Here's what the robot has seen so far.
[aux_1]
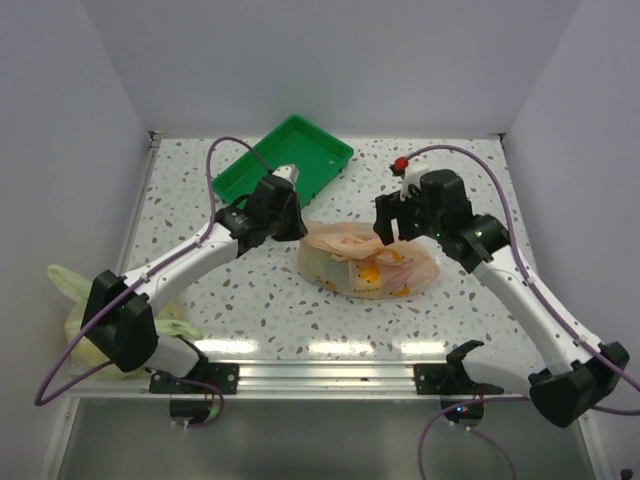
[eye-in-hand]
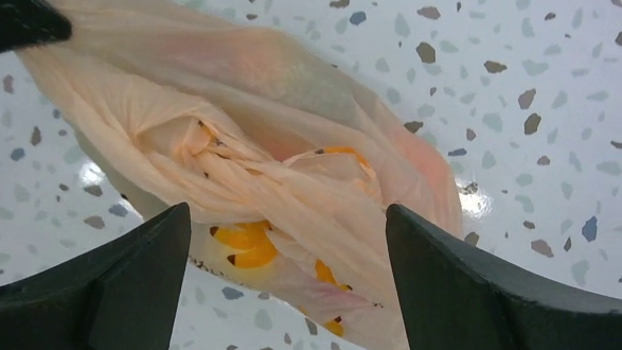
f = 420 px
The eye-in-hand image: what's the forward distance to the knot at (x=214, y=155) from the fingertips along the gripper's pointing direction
0.079 metres along the approach axis.
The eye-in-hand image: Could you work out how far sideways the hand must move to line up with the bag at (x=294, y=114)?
Roughly 0.003 metres to the right.
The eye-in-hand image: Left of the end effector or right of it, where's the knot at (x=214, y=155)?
I'd say left.
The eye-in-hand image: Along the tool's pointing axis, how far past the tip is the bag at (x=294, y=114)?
0.122 metres from the fingertips.
